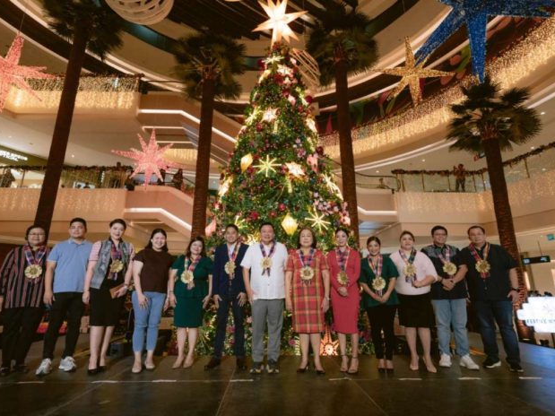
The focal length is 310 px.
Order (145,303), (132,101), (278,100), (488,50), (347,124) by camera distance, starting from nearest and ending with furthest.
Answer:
(145,303), (278,100), (347,124), (132,101), (488,50)

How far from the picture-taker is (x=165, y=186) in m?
13.2

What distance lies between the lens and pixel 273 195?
5535mm

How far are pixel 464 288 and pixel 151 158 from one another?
1231 cm

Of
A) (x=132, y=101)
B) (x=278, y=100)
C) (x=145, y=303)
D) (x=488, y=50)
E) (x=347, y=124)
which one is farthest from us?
(x=488, y=50)

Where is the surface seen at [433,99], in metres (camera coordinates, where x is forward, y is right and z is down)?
(15.05, 7.63, -5.33)

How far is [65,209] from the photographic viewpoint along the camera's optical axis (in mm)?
12874

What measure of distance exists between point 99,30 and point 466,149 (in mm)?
13015

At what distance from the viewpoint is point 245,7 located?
19868mm

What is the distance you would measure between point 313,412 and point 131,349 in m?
3.82

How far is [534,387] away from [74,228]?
560cm

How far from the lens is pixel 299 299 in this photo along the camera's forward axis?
389 cm

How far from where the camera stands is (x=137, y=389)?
10.2ft

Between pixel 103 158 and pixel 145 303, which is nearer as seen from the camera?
pixel 145 303

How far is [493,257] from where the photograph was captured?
420 centimetres

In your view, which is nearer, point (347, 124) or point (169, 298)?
point (169, 298)

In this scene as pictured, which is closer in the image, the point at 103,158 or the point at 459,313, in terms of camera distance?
the point at 459,313

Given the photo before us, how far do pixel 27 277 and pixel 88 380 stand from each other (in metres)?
1.62

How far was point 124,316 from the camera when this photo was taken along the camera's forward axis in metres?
9.33

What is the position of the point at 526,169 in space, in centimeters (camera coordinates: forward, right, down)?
(1190, 965, -148)

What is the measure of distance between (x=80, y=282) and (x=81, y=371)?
1.10m

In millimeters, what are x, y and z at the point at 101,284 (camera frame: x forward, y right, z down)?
(3875, -2202, 961)

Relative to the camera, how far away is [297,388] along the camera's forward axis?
123 inches
